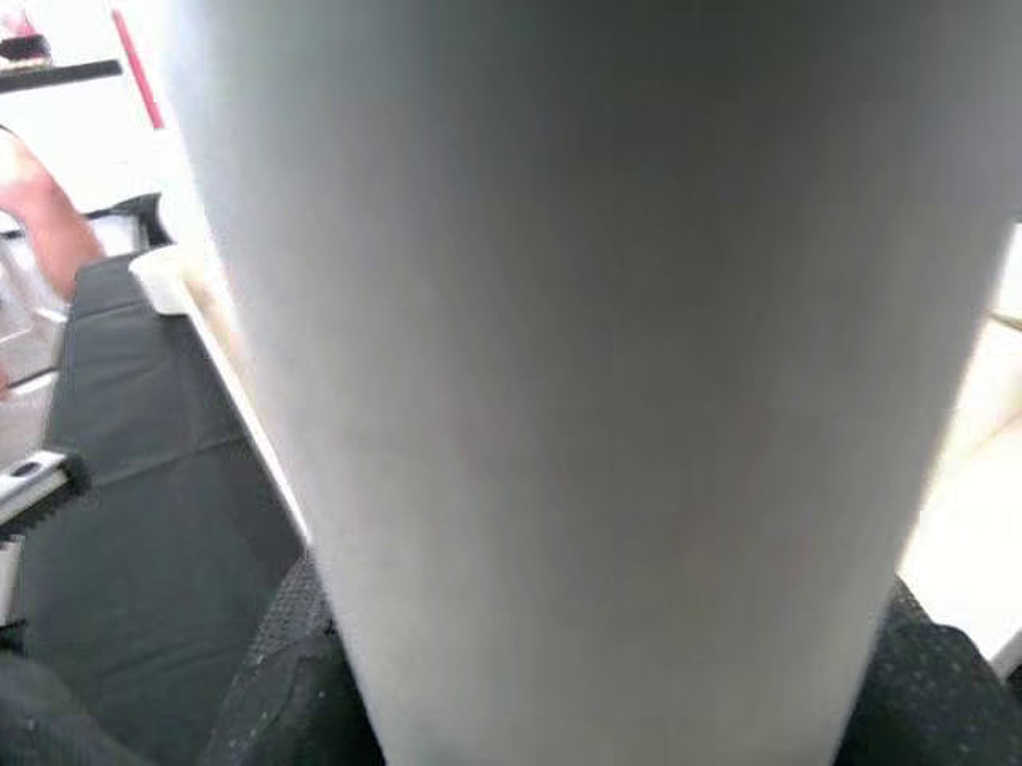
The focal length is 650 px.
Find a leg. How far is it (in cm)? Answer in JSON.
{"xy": [591, 367], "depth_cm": 4.4}
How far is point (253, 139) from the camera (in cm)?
4.4
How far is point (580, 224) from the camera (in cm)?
4.0
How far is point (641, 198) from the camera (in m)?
0.040
